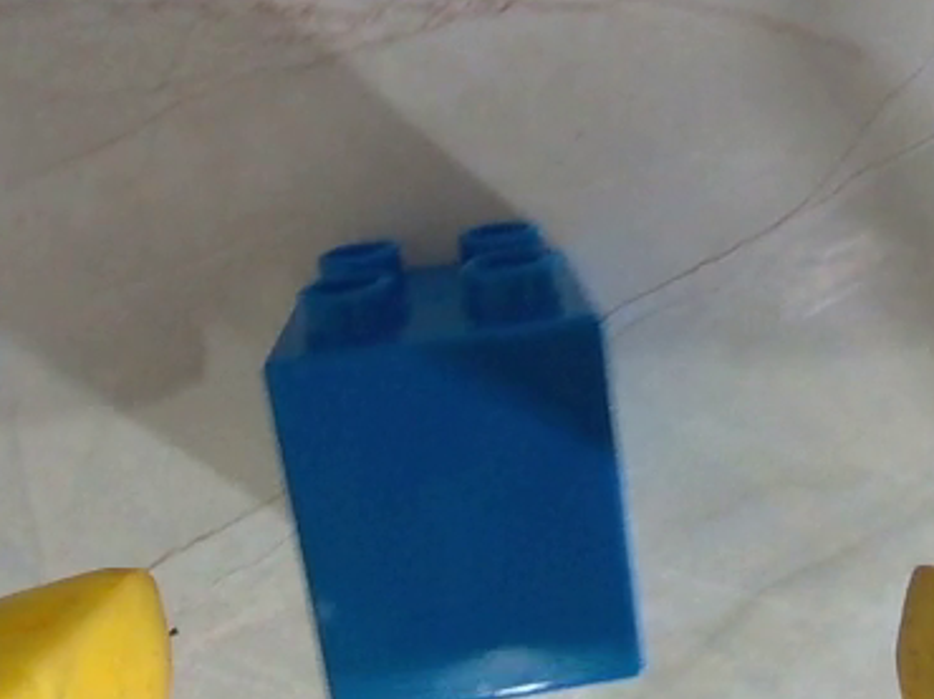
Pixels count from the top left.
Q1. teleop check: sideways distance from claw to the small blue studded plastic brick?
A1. Left by 0.8 cm.

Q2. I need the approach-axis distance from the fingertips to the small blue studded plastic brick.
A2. 0.8 cm.

